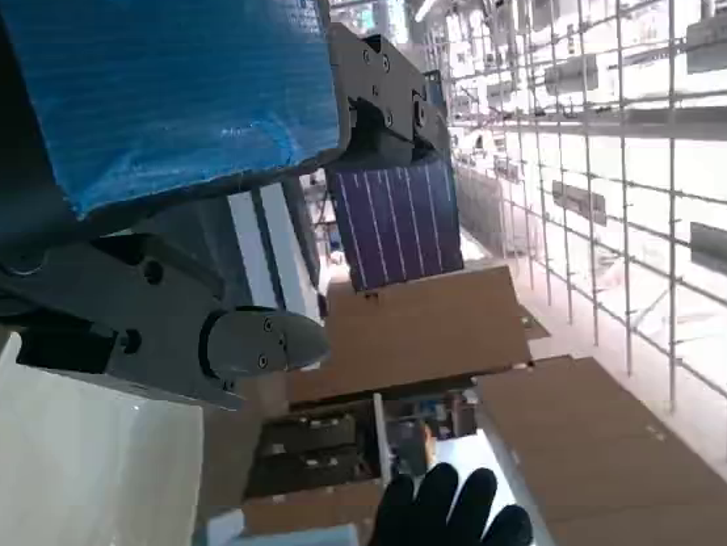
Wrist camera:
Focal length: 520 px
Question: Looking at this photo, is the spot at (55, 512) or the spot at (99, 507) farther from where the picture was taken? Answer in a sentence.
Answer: From the camera's viewpoint, the farther of the spot at (55, 512) and the spot at (99, 507) is the spot at (99, 507).

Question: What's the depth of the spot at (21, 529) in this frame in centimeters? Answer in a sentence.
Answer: The camera is separated from the spot at (21, 529) by 28.3 centimetres.

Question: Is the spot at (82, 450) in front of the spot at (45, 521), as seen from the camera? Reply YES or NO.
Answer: NO

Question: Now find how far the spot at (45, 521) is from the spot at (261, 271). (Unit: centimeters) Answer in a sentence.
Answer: From the spot at (261, 271) to the spot at (45, 521) it is 114.1 centimetres.

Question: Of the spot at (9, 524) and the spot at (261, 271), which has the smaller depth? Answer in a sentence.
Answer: Looking at the spot at (9, 524) and the spot at (261, 271), the camera sits closer to the spot at (9, 524).

